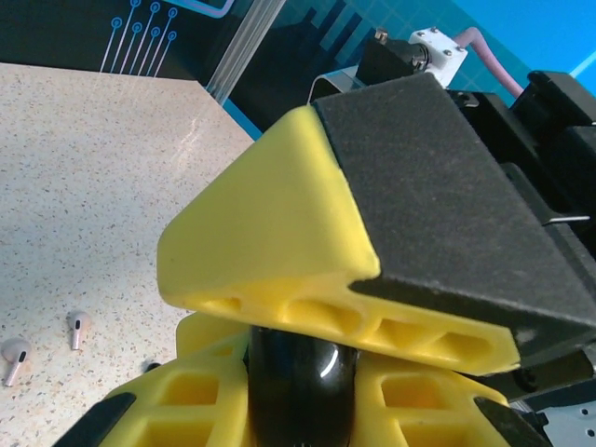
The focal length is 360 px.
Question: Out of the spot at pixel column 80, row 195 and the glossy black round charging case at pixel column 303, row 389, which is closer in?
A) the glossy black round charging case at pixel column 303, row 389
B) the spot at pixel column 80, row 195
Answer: A) the glossy black round charging case at pixel column 303, row 389

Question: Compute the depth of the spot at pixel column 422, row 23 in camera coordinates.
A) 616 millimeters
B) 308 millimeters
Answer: A) 616 millimeters

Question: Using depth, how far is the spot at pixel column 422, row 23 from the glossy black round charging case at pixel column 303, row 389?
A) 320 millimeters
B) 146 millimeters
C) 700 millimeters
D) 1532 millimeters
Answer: C) 700 millimeters

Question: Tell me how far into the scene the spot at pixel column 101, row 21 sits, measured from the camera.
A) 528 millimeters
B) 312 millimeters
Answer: A) 528 millimeters

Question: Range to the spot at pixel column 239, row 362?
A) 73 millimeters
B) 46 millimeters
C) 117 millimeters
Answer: A) 73 millimeters

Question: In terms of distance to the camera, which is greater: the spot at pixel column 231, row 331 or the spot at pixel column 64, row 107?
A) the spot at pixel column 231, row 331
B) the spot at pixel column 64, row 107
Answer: B) the spot at pixel column 64, row 107

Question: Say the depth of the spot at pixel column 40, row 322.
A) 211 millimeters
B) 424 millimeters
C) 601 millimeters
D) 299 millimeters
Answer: D) 299 millimeters

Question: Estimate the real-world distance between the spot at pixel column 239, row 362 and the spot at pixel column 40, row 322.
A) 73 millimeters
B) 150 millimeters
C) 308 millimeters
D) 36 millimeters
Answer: C) 308 millimeters

